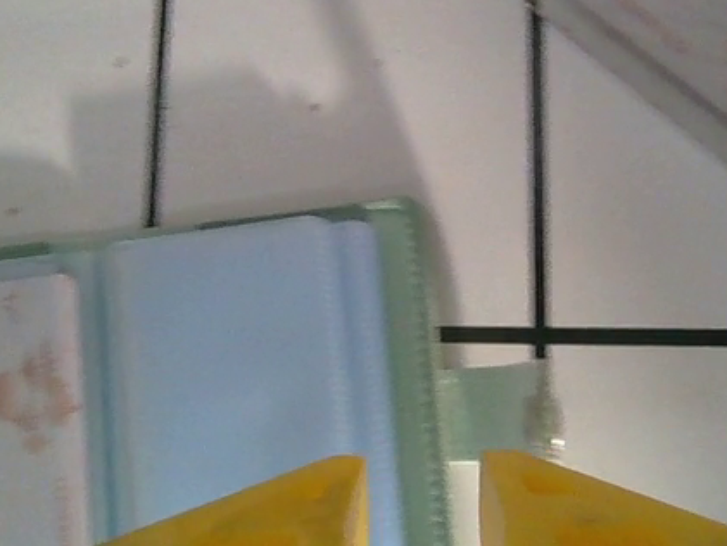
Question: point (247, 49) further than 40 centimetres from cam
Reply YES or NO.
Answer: NO

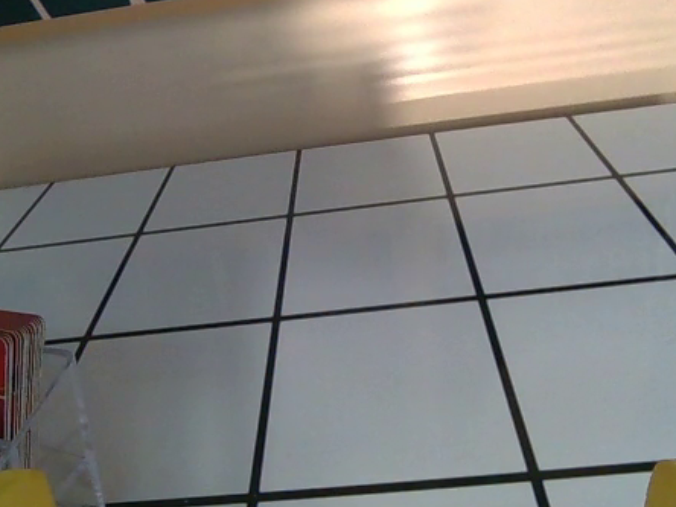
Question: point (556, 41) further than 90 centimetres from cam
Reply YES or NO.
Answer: NO

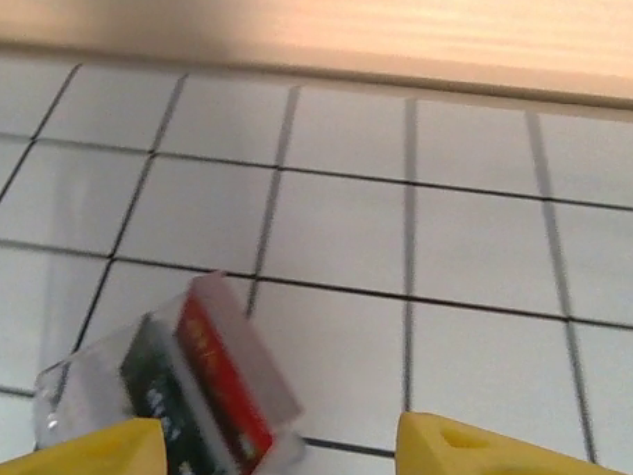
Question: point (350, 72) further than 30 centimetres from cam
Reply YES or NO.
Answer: YES

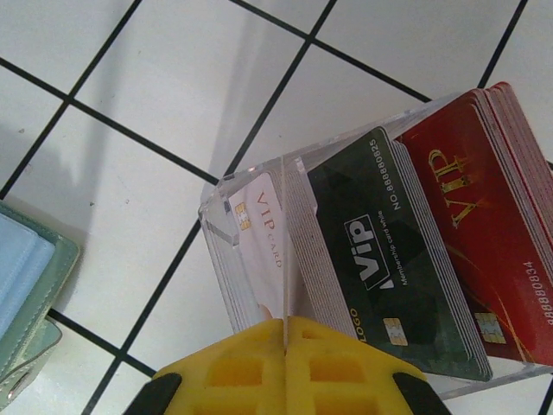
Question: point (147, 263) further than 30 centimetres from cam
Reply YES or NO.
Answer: NO

